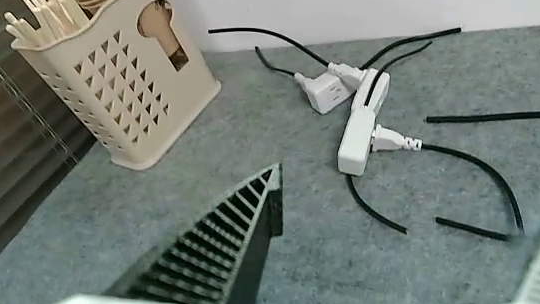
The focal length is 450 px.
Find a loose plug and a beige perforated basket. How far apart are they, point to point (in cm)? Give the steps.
Loose plug: at (323, 91), depth ~ 42.5 cm
Beige perforated basket: at (113, 78), depth ~ 41.5 cm
Gap across the image ~ 19.3 cm
Depth gap = 42.5 - 41.5 = 1.0 cm
Straight-line distance = sqrt(gap across the image**2 + depth gap**2) = sqrt(19.3**2 + 1.0**2) = 19.3 cm
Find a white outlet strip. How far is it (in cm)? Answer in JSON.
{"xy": [362, 122], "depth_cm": 35.8}
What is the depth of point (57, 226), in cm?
43.4
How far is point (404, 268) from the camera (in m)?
0.292
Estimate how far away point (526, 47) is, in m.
0.419
